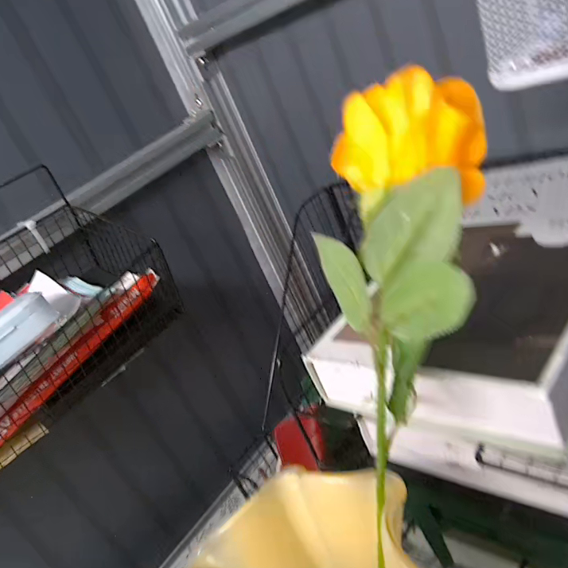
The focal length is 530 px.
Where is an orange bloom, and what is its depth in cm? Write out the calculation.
Position in the image: (416, 130)
Edges: (343, 130), (485, 136)
Size in pixels = √((485 - 343)² + (136 - 130)²) = 142 px
Physical size ≈ 6.6 cm
Distance = focal length × physical size / size in pixels = 530 × 6.6 / 142 = 24.6 cm
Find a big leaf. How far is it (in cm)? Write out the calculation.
Position in the image: (416, 227)
Edges: (362, 245), (461, 207)
Size in pixels = √((461 - 362)² + (245 - 207)²) = 106 px
Physical size ≈ 4.5 cm
Distance = focal length × physical size / size in pixels = 530 × 4.5 / 106 = 22.5 cm
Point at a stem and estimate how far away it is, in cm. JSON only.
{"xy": [384, 343], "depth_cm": 23.8}
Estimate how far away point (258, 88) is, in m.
0.657
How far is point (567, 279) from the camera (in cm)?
32.4
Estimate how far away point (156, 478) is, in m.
0.686
